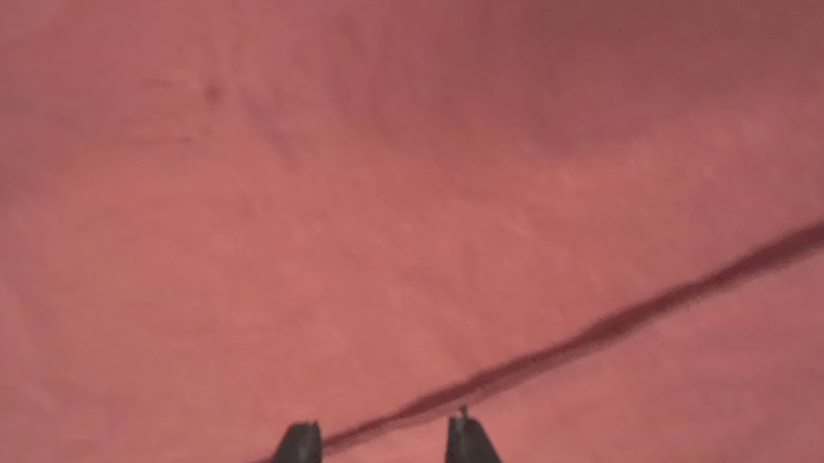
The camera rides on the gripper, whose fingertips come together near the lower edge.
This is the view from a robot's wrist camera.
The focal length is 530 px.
Per the end effector's camera, does it need to go up or down to point at the red cloth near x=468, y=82?
=> up
If we only count the gripper's forward direction, how far is the red cloth from the fingertips? (Unit: cm)
=> 11.8
sideways offset the red cloth vs gripper
(Unit: cm) Use signs: + is right.
=> 3.1
